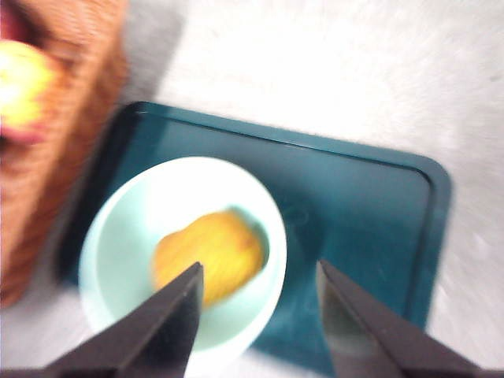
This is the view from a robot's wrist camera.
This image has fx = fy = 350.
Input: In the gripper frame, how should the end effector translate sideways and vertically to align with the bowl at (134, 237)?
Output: It's 84 mm left and 46 mm down.
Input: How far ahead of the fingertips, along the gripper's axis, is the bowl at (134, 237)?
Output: Looks like 108 mm.
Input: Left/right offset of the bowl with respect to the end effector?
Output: 84 mm left, more or less.
